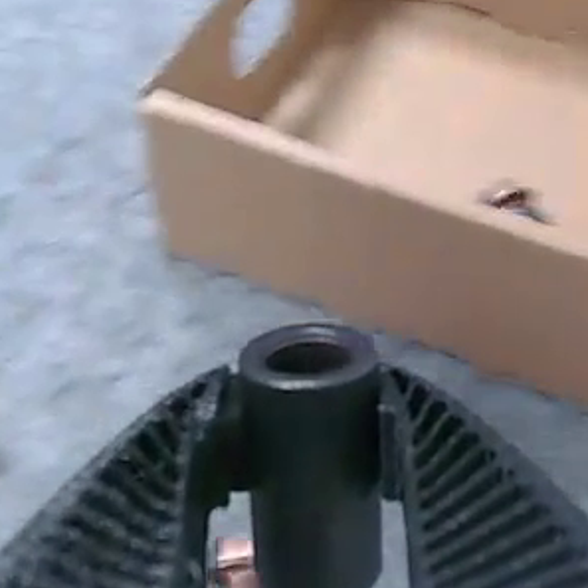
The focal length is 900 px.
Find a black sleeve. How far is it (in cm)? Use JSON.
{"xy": [311, 464], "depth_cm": 12.3}
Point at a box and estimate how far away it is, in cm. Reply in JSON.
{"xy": [394, 256], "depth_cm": 25.3}
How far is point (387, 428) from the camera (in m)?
0.12
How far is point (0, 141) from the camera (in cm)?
31.1
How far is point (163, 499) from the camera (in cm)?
10.2
